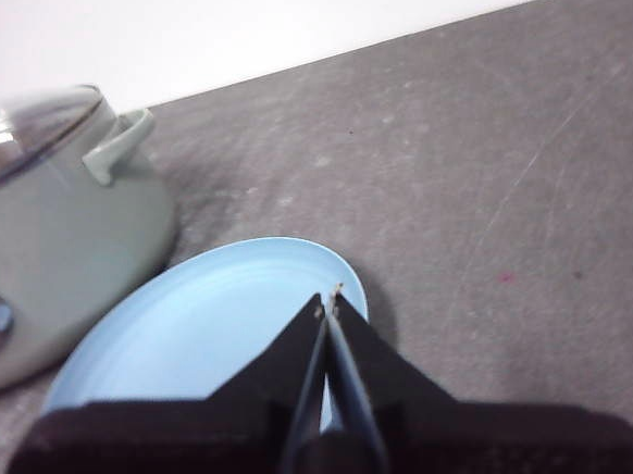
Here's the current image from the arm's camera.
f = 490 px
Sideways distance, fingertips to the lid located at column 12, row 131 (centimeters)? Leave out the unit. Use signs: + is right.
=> -27.8
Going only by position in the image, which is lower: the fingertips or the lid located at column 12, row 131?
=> The fingertips
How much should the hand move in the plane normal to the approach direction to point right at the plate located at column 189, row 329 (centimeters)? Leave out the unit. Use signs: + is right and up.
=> (-9.2, -12.1)
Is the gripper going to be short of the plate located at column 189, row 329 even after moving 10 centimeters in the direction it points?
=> Yes
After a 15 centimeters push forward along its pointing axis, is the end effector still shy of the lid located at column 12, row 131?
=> Yes
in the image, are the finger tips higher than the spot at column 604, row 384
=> Yes
